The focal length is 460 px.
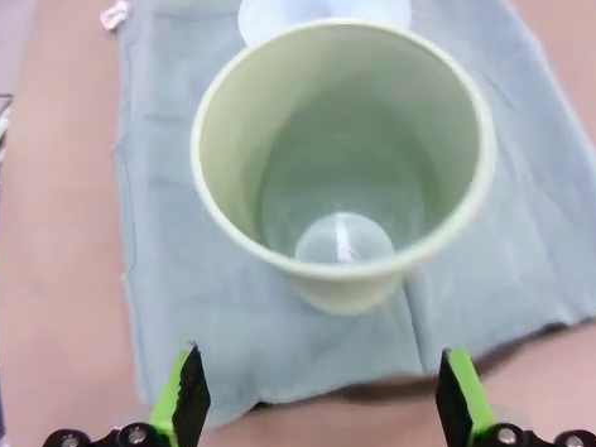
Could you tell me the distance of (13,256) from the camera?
1.024ft

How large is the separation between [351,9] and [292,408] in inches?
10.60

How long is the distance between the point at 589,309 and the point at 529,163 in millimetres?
107

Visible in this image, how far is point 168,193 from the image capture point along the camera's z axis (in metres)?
0.294

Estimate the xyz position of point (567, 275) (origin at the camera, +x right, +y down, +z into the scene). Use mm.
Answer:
(169, 32, 251)

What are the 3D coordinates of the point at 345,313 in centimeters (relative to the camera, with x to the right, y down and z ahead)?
(2.8, 5.3, 26.5)

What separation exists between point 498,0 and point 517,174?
0.155 metres

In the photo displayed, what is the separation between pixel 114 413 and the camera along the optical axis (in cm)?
26.4

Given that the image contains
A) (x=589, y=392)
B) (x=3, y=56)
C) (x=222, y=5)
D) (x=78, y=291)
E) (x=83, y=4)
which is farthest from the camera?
(x=3, y=56)

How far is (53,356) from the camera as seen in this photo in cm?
28.1

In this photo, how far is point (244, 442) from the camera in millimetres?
251

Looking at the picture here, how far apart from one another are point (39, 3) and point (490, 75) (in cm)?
47.5

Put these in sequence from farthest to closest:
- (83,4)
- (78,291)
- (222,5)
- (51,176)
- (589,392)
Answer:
(83,4) > (222,5) > (51,176) > (78,291) > (589,392)

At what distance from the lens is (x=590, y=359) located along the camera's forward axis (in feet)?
0.792

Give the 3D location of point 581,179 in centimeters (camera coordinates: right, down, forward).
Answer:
(18.7, -3.0, 26.2)

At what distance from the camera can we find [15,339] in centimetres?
28.9

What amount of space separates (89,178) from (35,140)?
8.0cm

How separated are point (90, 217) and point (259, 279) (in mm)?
141

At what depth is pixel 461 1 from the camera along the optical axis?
33.8cm

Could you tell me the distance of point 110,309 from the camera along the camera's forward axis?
28.9cm

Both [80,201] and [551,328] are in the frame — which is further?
[80,201]

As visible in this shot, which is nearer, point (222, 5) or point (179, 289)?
point (179, 289)

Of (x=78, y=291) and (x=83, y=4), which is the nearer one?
(x=78, y=291)
